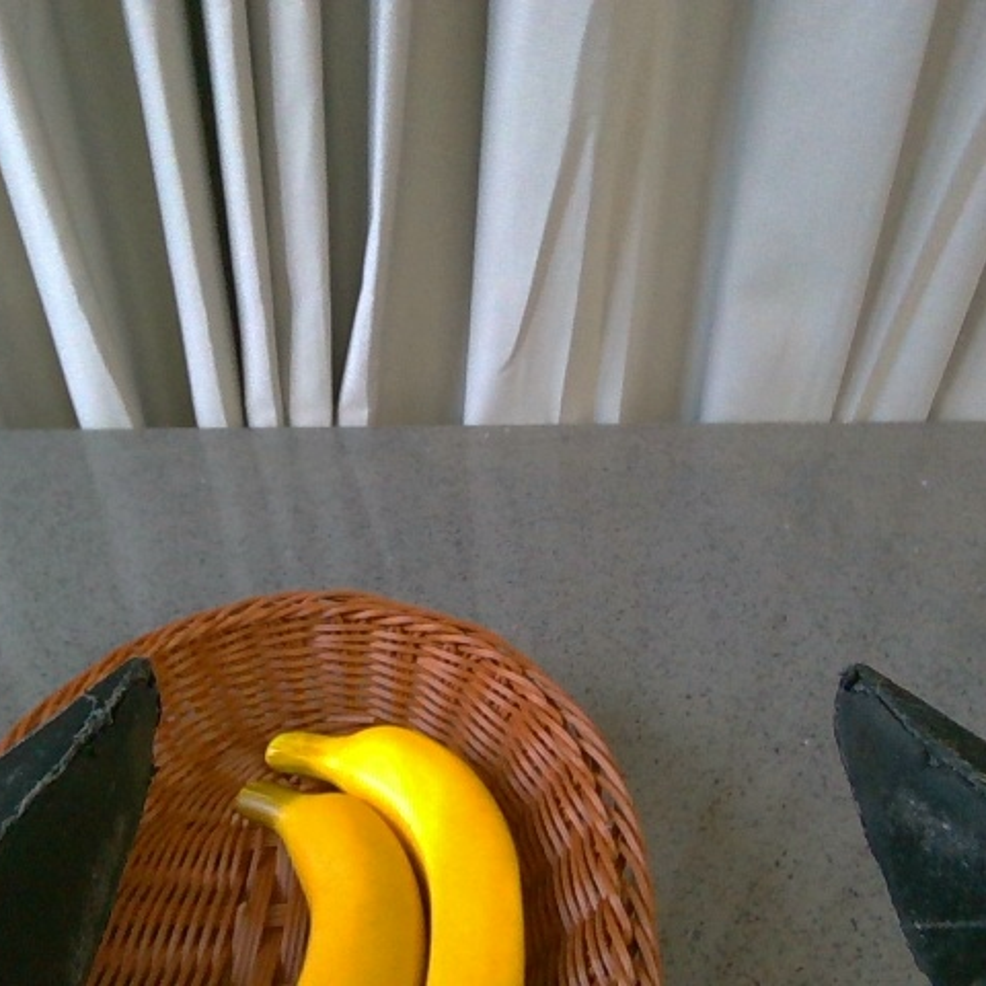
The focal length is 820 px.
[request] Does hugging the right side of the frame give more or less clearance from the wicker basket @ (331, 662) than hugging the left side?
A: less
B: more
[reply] B
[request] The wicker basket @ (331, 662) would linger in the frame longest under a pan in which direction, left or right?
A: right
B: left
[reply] B
